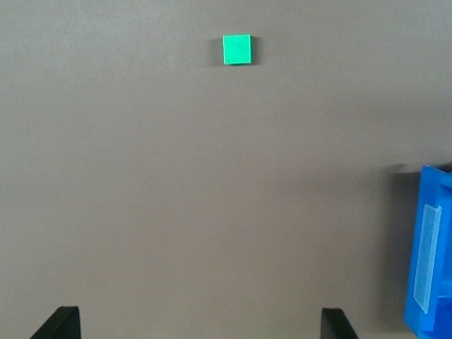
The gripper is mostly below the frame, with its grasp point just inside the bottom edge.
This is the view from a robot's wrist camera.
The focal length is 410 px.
- Tell me the sideways offset of the green cube relative to the end effector.
- 23 millimetres right
- If the end effector travels 230 millimetres straight along where it's pointed, does it stop short of the green cube? Answer yes or no.
- Yes
- on the wrist cam picture how far up or down is the green cube from where the fingers aim
- 201 millimetres up
